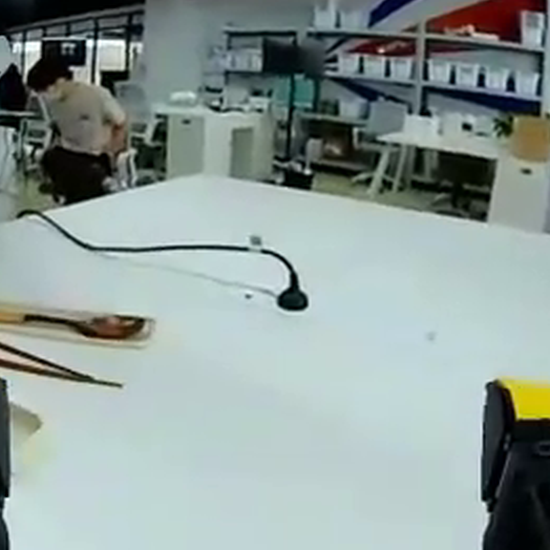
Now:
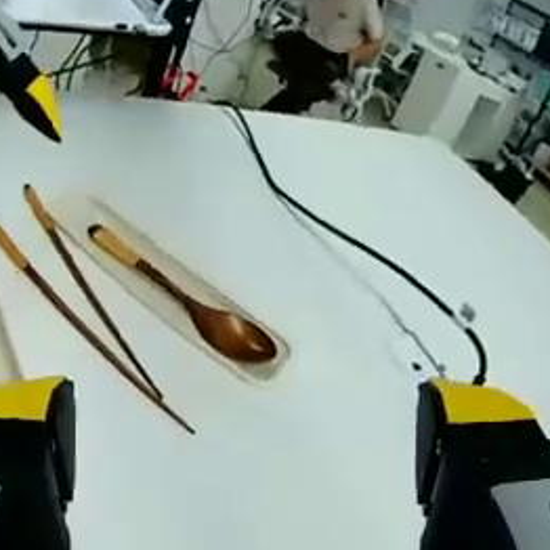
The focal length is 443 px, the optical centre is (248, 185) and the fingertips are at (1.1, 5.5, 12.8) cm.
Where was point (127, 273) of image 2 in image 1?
[20, 327]
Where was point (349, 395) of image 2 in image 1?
[211, 327]
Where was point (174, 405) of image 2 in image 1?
[99, 377]
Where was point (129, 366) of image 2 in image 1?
[54, 370]
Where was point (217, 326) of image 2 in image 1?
[98, 326]
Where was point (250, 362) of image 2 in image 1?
[129, 335]
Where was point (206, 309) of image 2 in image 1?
[85, 322]
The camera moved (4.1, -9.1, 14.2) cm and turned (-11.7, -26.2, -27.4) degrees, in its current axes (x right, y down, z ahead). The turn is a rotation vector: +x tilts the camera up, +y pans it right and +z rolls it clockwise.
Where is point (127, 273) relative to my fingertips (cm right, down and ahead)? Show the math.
Same point in image 1: (20, 327)
Lens distortion: large, but it mostly cancels out here
Corrected for the turn = (20, 327) rotated by (11.7, 26.2, 27.4) degrees = (223, 164)
Disparity in y = 164 - 273 = -109 px
Pixels from centre = 164 - 185 = -21 px
Depth = (focal length × move down - pixels from centre × move ahead) / disparity = (443 × (-9.1) - (-21) × 14.2) / (-109) = (-4031.3 - (-298.2)) / (-109) = -3733.1 / (-109) = 34.2 cm
Right of the camera ≈ -9.8 cm
Down from the camera ≈ 7.1 cm
Offset = (right, down, depth) - fingertips = (-9.8, 7.1, 34.2) - (1.1, 5.5, 12.8) = (-10.9, 1.6, 21.4) cm
Between the fingers? no
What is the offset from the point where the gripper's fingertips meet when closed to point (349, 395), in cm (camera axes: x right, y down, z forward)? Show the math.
Same point in image 1: (211, 327)
Lens distortion: too large to triangulate
Depth ≈ 31.0 cm
Right of the camera ≈ 7.8 cm
Down from the camera ≈ 16.3 cm
Offset = (right, down, depth) - fingertips = (7.8, 16.3, 31.0) - (1.1, 5.5, 12.8) = (6.7, 10.8, 18.2) cm
Between the fingers? no
